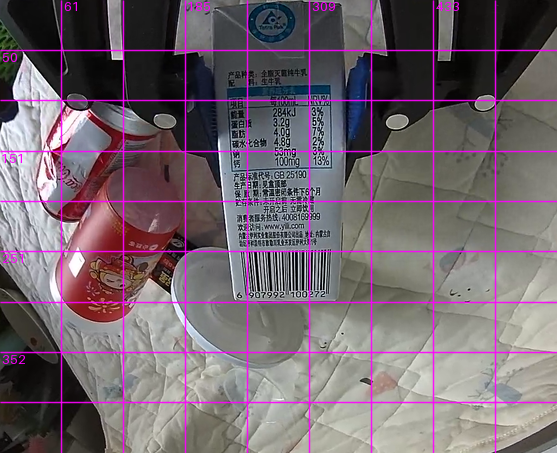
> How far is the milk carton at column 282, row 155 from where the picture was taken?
9.4 cm or so.
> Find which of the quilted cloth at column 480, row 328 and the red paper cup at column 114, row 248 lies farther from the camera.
Probably the quilted cloth.
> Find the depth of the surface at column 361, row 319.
Approximately 22.8 cm.
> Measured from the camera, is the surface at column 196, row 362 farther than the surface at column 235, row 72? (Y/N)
Y.
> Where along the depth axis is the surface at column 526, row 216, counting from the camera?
Somewhere near 15.9 cm.
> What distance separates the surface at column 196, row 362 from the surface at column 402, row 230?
Estimated: 26.2 cm.
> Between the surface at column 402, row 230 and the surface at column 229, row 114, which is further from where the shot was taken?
My answer is the surface at column 402, row 230.
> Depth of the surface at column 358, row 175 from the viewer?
Looks like 18.2 cm.
